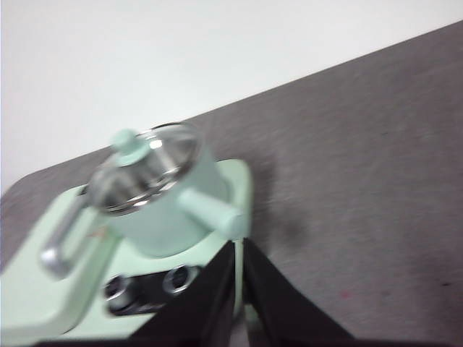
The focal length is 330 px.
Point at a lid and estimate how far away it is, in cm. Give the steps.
Position in the image: (148, 160)
Endpoints: (94, 206), (184, 123)
Apparent size = sqrt((184 - 94)^2 + (206 - 123)^2) = 122 px
True size: about 14.9 cm
Distance = focal length * true size / apparent size = 330 * 14.9 / 122 = 40.3 cm
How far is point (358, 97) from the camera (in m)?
0.584
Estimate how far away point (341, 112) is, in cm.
57.2
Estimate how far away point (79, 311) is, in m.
0.373
